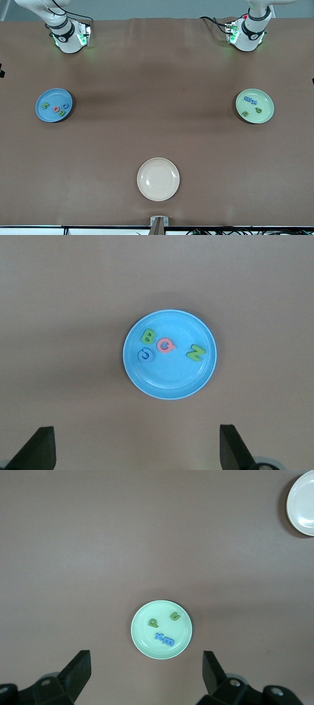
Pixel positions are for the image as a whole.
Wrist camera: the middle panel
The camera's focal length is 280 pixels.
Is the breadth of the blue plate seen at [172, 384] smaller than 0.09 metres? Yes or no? no
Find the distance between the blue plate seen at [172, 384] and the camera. About 0.621 metres from the camera.
